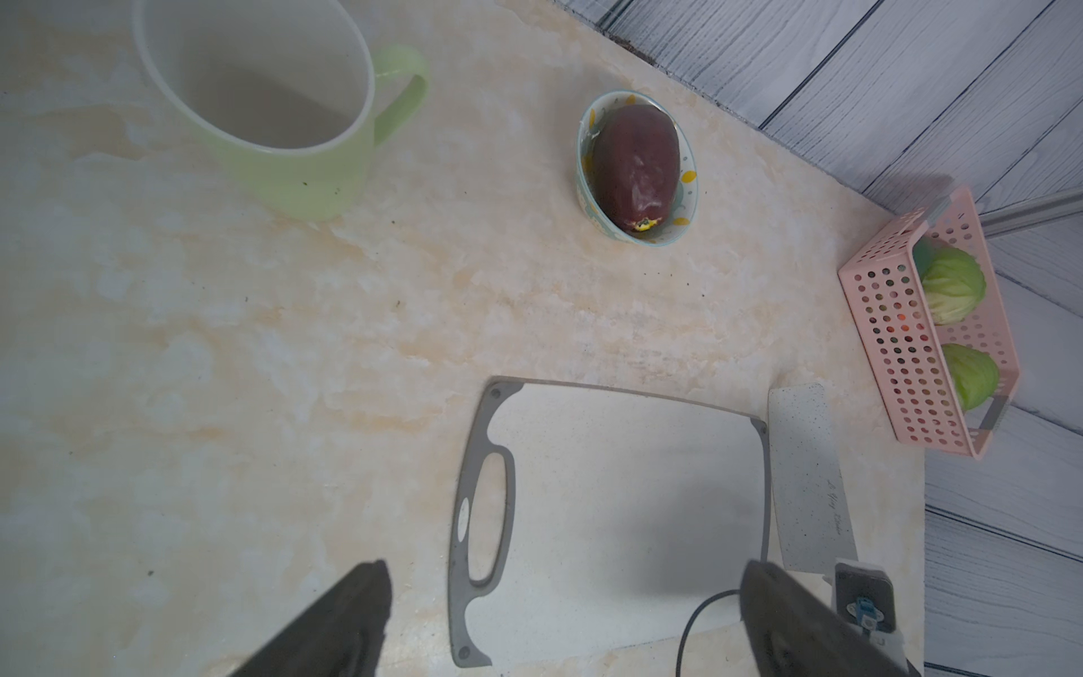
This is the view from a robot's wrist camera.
To set a cup at the far right of the pair in the image, next to which object should it go, the dark purple eggplant or the mug?
Answer: the dark purple eggplant
Suppose the image is cut down the middle and the two halves trade places. Would the mug then sit in the left-hand half?
Answer: no
Suppose a depth sensor's output is colored so far things are bright and near things are dark. Which of the mug or the dark purple eggplant shows up brighter?
Answer: the dark purple eggplant
